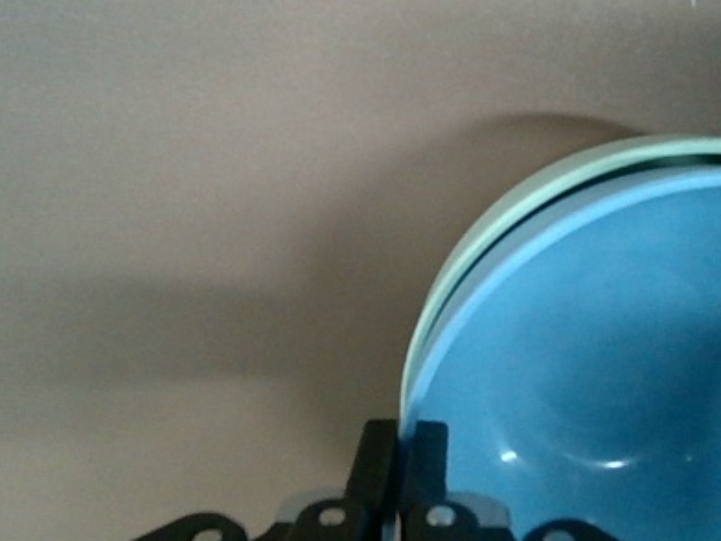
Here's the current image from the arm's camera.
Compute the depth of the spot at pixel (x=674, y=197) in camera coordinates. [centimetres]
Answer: Its depth is about 17.4 centimetres.
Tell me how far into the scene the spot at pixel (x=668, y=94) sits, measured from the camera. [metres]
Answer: I'd say 0.191 metres.
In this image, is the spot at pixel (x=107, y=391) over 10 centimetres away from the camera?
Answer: yes
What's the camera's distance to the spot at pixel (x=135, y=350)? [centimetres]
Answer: The camera is 22.7 centimetres from the spot at pixel (x=135, y=350).
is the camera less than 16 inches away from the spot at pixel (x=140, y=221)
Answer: yes
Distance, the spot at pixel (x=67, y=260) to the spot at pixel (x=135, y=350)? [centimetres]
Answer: 3.3 centimetres or so.
